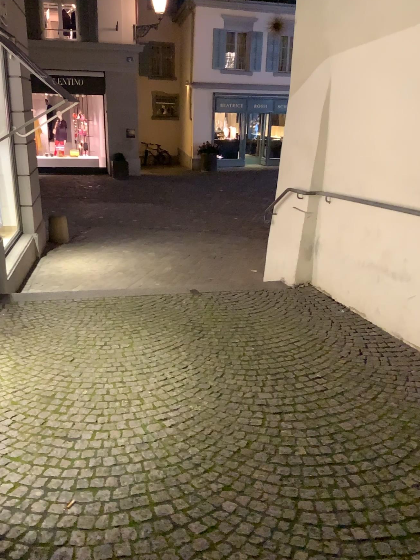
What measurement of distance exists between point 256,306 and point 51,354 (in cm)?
173

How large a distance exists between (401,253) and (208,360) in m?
1.44

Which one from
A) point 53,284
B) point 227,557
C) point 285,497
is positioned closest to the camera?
point 227,557

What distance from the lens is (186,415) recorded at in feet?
8.15

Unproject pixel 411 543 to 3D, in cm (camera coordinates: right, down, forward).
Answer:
(67, 87, 169)

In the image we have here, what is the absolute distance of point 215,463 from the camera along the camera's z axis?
6.89ft

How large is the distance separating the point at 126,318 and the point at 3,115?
2.41 metres

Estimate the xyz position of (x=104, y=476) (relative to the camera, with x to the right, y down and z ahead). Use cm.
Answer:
(-41, 76, 198)

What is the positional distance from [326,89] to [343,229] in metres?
1.22

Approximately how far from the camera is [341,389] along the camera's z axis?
2.78m

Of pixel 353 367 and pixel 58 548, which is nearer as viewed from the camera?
pixel 58 548

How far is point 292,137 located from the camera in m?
4.89

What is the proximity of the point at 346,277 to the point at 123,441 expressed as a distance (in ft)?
8.20

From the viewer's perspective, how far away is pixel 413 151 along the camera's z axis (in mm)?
3191

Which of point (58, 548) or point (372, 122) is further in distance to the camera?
point (372, 122)

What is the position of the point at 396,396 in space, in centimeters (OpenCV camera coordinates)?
(98, 61, 269)

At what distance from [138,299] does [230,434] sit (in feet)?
7.13

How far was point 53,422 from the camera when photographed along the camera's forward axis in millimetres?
2352

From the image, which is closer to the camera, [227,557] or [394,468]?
[227,557]

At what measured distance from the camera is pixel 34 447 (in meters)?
2.15

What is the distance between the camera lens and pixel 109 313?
155 inches

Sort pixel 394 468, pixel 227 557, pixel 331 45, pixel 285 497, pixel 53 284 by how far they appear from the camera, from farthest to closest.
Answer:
pixel 53 284 → pixel 331 45 → pixel 394 468 → pixel 285 497 → pixel 227 557

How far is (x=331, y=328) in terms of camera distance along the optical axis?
367cm
